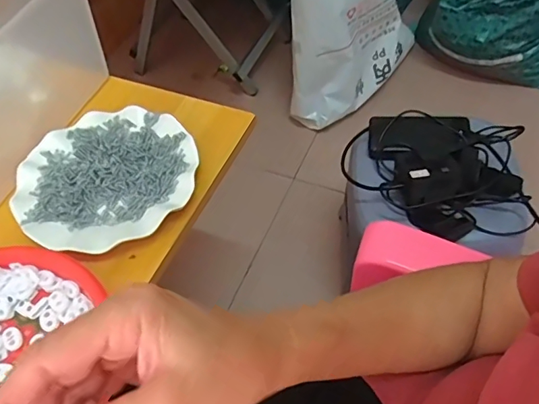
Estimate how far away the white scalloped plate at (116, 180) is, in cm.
51.4
